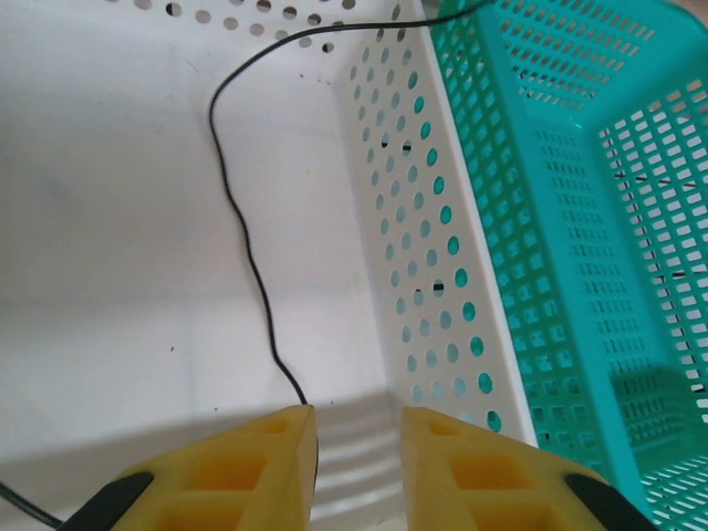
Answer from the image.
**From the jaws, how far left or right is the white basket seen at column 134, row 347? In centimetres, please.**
About 9.4 centimetres to the left, I think.

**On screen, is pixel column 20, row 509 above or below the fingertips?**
Pixel column 20, row 509 appears below the fingertips in the photo.

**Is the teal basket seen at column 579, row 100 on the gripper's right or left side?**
From what I can see, right.

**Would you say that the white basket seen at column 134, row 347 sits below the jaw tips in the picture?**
No.

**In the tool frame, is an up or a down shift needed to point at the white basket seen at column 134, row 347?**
Move down.

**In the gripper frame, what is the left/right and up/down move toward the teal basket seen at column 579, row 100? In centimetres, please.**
You'd move 19.3 centimetres to the right and 3.6 centimetres up.

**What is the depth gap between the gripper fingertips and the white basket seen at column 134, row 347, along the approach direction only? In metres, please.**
0.081 metres or so.

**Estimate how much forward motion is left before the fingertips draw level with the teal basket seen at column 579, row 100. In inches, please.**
Around 13.1 inches to go.

